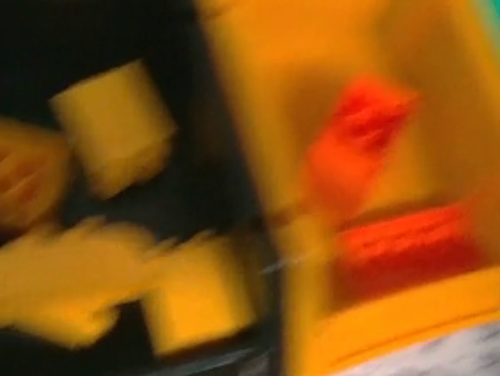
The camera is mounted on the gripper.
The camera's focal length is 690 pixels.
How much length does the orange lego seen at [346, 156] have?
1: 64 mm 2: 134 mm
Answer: 1
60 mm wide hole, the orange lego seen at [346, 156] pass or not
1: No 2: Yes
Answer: 2
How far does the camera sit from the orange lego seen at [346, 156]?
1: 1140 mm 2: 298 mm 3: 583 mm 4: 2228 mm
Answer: 2
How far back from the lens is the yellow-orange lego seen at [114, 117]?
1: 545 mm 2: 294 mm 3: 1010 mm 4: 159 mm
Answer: 2
